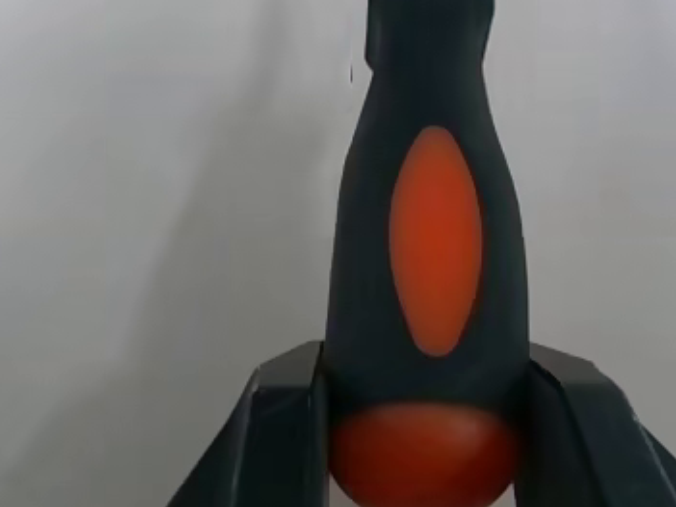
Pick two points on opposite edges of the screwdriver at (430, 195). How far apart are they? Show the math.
True size ≈ 2.2 cm
Edges: (339, 195), (515, 195)
Apparent size = 515 - 339 = 176 px
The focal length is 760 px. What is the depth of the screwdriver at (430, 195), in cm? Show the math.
Depth = focal length * true size / apparent size = 760 * 2.2 / 176 = 9.5 cm
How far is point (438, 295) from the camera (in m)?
0.085
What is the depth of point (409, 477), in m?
0.080
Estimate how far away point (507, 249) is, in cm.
8.9
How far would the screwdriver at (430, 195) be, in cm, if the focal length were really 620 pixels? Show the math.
Depth = focal length * true size / apparent size = 620 * 2.2 / 176 = 7.8 cm
